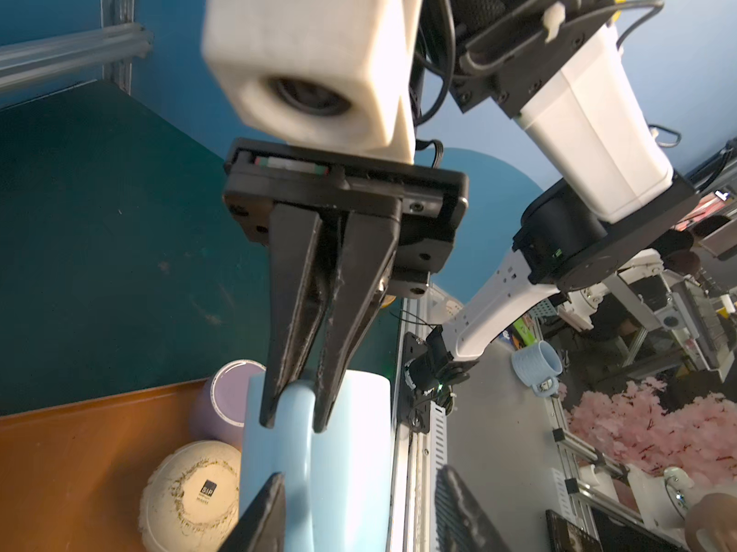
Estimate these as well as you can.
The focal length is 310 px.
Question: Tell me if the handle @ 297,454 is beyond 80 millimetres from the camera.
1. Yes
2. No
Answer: 1

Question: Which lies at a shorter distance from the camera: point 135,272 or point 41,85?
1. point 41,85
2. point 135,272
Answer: 2

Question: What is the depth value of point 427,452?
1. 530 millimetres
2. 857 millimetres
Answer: 1

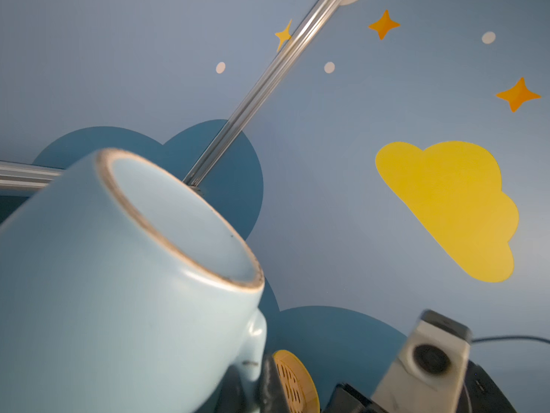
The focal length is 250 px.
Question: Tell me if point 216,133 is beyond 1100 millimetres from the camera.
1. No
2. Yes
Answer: 1

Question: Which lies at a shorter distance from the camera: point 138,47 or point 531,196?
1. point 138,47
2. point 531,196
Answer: 1

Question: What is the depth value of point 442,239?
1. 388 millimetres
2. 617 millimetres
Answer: 2

